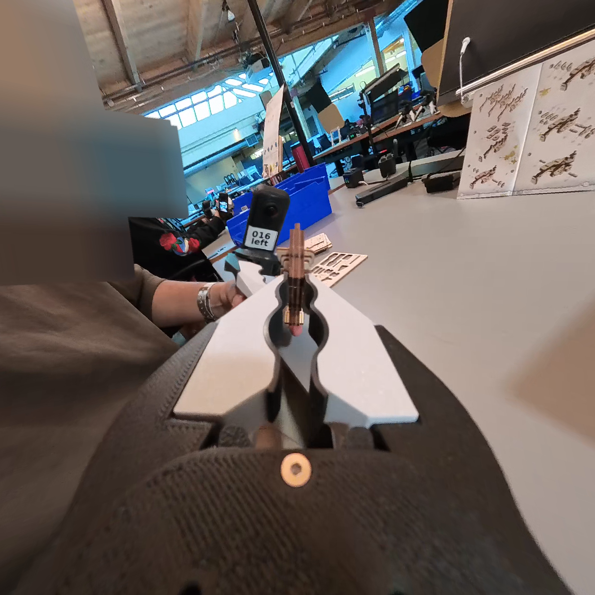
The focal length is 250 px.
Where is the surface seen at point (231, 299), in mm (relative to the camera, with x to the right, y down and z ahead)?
(-89, 2, 336)

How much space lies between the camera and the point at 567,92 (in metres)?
0.315

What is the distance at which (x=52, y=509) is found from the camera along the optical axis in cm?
14.9

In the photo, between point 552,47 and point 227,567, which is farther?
point 552,47

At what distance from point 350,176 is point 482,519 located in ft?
3.184

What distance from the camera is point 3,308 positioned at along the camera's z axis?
0.631 ft

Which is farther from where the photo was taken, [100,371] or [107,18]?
[107,18]

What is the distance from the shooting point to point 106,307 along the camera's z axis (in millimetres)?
283

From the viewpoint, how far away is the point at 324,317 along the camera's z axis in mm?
98

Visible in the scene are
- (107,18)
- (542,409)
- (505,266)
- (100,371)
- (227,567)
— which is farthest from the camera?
(107,18)

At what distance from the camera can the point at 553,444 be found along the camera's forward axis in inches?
5.48

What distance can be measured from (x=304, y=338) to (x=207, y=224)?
1.122 m

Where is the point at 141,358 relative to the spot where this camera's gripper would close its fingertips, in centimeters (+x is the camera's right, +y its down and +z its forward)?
(-17.4, 8.3, 12.6)

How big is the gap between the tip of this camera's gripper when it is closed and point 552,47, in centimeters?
48.5

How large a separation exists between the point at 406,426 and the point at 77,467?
224 millimetres

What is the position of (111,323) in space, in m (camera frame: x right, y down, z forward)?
(-0.207, 0.028, 0.278)

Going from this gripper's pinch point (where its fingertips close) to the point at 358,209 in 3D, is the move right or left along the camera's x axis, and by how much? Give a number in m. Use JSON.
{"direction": "right", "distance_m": 0.161}

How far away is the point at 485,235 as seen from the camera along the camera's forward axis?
0.329 meters

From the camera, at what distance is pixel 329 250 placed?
0.520 m

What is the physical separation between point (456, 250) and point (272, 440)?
318 millimetres

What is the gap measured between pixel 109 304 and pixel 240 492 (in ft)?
1.048

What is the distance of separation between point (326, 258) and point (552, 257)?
12.11 inches

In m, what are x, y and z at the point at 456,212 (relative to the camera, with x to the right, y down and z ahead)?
(0.266, -0.142, 0.416)

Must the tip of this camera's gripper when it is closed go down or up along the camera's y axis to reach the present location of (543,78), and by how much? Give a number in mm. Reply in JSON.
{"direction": "up", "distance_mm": 278}

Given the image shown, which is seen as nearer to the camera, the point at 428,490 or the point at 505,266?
the point at 428,490

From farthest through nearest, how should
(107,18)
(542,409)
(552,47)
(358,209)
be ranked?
(107,18) > (358,209) > (552,47) > (542,409)

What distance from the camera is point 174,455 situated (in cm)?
5.6
